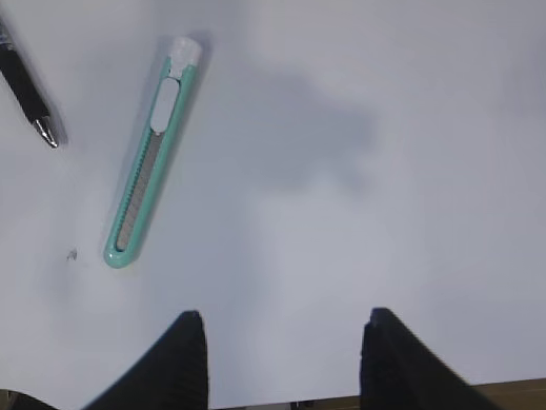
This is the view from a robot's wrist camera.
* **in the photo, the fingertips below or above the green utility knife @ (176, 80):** below
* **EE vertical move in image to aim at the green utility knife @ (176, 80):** up
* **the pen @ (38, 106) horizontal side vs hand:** left
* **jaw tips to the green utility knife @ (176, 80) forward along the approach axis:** 0.174 meters
